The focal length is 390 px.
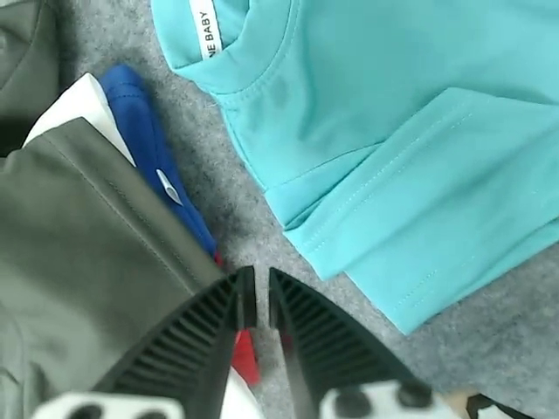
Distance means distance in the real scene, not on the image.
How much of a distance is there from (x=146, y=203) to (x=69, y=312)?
0.05 meters

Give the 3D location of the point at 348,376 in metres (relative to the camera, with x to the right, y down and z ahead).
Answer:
(0.015, 0.035, 0.083)

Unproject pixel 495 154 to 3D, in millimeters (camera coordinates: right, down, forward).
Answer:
(109, -28, 198)

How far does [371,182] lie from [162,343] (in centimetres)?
13.8

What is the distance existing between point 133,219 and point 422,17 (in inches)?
6.53

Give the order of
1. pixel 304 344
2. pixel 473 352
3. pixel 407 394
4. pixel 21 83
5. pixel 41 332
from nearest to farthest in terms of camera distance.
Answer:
pixel 407 394, pixel 304 344, pixel 41 332, pixel 21 83, pixel 473 352

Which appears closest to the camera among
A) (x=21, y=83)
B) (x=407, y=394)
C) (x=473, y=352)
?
(x=407, y=394)

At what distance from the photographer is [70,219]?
16.2cm

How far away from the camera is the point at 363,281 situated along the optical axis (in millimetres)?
218

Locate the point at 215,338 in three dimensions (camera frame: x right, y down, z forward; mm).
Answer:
(-15, 31, 97)

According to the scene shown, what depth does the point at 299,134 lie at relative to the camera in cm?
19.3

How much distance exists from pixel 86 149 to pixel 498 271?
0.21 m

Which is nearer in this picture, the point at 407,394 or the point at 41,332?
the point at 407,394

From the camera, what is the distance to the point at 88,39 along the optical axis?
21.4cm

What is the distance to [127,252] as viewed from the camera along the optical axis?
16.9cm

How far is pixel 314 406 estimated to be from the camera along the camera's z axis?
2.98 inches

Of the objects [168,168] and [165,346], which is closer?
[165,346]

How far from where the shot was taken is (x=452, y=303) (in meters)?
0.21

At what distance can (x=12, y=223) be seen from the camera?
154 mm

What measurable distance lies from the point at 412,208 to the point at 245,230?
9.1 centimetres

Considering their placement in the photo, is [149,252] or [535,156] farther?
[535,156]

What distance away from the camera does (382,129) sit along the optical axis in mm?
203

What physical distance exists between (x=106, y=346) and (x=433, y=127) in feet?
0.59
